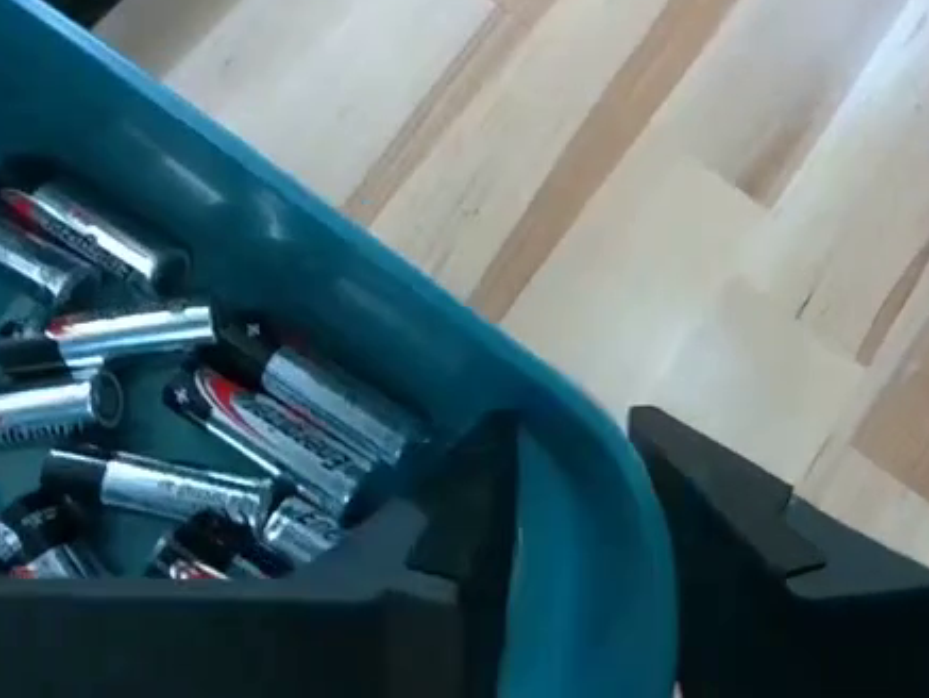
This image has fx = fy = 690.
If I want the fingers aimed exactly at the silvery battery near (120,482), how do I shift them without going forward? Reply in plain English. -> 10.0cm to the left and 3.1cm down in the end effector's frame.
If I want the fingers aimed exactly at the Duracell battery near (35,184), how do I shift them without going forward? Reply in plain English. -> 12.4cm to the left and 3.1cm up in the end effector's frame.
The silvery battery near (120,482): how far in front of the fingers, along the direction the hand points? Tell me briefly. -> 3.5cm ahead.
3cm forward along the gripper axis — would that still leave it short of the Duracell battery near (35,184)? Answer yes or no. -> yes
